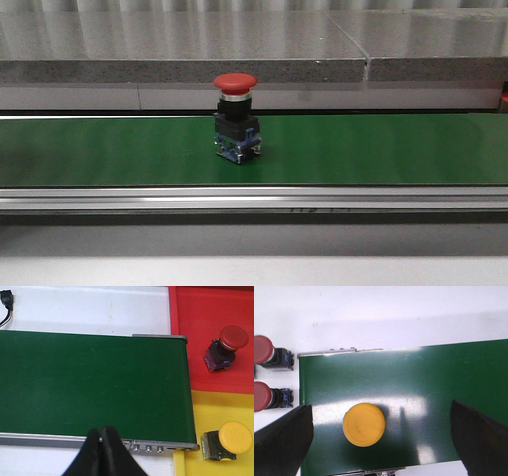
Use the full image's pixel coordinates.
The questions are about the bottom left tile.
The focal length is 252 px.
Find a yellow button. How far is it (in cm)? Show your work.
Pixel: (228, 441)
Opposite edges: (227, 450), (244, 424)
Size in the image = sqrt((244 - 227)^2 + (450 - 424)^2) = 31 px
Actual size: about 3.8 cm
Depth = focal length * actual size / size in the image = 252 * 3.8 / 31 = 30.9 cm
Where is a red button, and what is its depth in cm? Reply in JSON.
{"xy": [225, 346], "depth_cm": 36.0}
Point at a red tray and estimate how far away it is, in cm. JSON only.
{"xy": [194, 313], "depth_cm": 47.1}
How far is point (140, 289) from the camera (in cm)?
49.8
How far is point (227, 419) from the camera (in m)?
0.38
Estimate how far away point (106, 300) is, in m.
0.48
